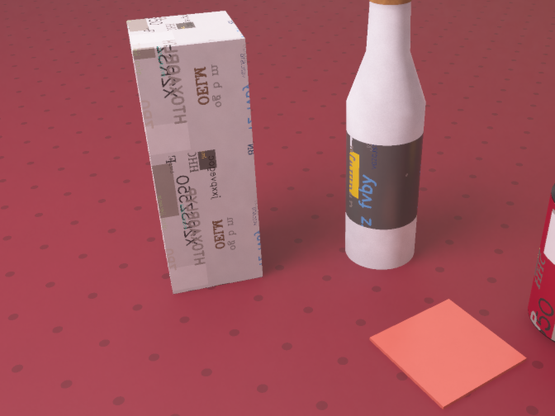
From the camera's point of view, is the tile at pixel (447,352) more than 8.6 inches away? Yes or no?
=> Yes.
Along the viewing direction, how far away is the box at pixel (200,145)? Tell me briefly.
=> 18.3 inches or so.
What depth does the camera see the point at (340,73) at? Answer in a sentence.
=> The camera is 37.0 inches from the point at (340,73).
